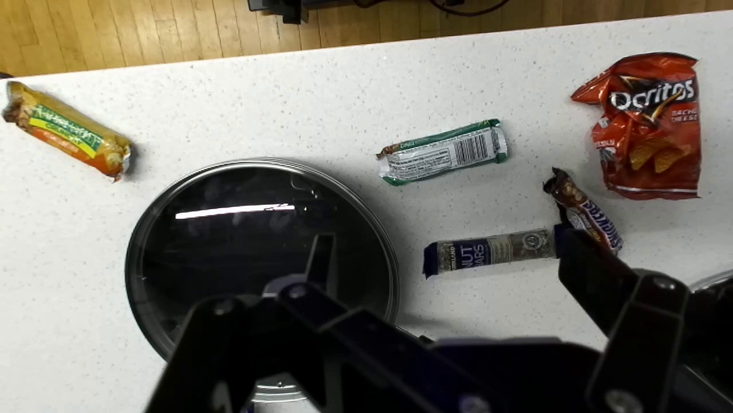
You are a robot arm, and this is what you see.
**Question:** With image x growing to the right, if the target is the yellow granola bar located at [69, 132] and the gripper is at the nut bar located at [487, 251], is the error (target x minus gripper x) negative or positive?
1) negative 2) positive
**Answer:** 1

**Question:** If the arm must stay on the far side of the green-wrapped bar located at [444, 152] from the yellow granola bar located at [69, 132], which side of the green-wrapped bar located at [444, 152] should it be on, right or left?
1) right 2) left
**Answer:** 1

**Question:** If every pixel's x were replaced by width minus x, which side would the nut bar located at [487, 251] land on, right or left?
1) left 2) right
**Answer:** 1

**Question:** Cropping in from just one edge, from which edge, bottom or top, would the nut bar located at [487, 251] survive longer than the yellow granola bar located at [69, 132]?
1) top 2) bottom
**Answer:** 1

